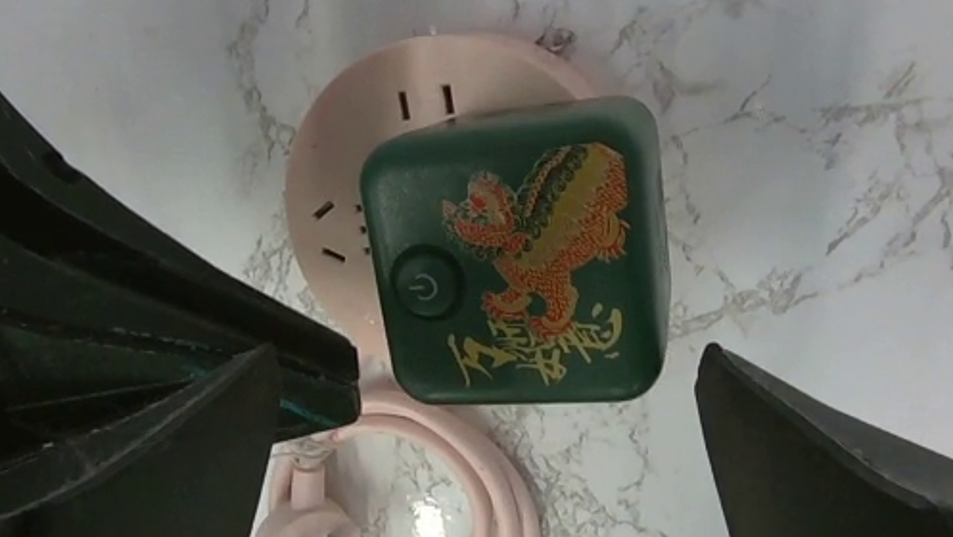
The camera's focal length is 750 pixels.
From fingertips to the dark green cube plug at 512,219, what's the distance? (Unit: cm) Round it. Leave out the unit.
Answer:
3
